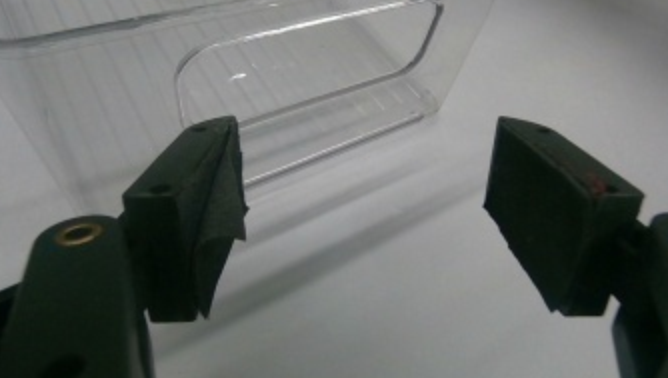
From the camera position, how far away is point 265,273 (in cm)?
14.7

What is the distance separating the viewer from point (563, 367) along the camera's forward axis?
0.15m

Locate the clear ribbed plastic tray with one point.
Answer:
(223, 27)

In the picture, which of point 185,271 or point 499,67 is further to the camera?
point 499,67

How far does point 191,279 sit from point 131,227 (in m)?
0.01

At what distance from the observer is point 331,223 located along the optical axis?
16.1 centimetres

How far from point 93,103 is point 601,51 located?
279mm

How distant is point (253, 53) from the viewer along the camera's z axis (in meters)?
0.20

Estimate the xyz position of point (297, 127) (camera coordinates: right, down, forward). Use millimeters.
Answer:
(-15, -26, 182)

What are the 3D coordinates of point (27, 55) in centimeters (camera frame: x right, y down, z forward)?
(-5.6, -2.5, 8.0)

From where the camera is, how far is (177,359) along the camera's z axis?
0.13 metres

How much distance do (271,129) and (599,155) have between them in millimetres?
157

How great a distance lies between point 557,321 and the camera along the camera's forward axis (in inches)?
6.08

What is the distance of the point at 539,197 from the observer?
0.09 meters

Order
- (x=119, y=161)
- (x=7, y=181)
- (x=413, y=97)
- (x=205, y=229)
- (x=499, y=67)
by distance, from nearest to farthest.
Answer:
(x=205, y=229) < (x=119, y=161) < (x=7, y=181) < (x=413, y=97) < (x=499, y=67)

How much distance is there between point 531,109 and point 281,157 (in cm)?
13.1

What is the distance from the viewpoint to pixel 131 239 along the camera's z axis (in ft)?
0.25

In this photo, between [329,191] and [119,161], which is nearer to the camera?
[119,161]
